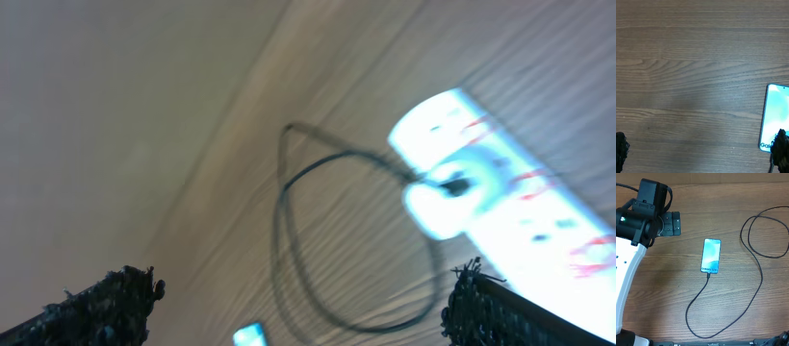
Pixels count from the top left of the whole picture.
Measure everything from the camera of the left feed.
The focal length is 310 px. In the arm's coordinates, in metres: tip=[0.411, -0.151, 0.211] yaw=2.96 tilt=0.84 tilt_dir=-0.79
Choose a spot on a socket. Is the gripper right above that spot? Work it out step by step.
Socket: at (520, 212)
Where the gripper would land: (467, 224)
Offset right in the picture ~ 0.027 m
Offset up in the picture ~ 0.009 m
Picture right, in the arm's axes = (cos(yaw), sin(yaw)) = (cos(2.96), sin(2.96)) = (-0.984, 0.181)
Picture up, in the arm's axes = (-sin(yaw), cos(yaw)) = (-0.181, -0.984)
Move = offset right * picture right + offset up * picture up = 0.027 * (-0.984, 0.181) + 0.009 * (-0.181, -0.984) = (-0.028, -0.004) m
Target = tip + move = (0.411, -0.151) + (-0.028, -0.004) = (0.383, -0.155) m
Length of the move = sqrt((-0.028)**2 + (-0.004)**2) = 0.028 m
Lined up (within 0.02 m)? 0.028 >= 0.02, so no
